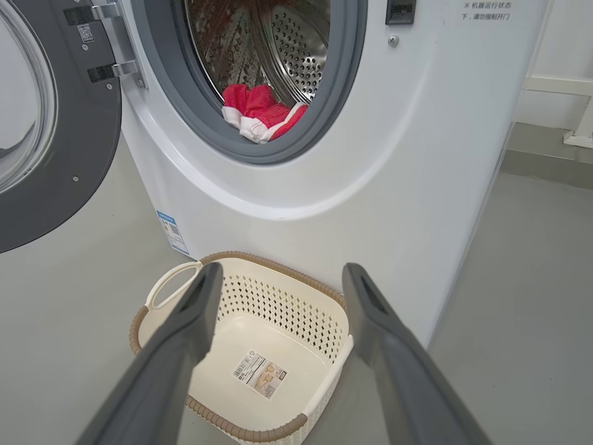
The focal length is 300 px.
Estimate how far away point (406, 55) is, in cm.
24.4
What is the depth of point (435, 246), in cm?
30.4
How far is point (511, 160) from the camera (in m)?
0.840
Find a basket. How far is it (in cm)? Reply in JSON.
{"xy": [269, 371], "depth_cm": 47.4}
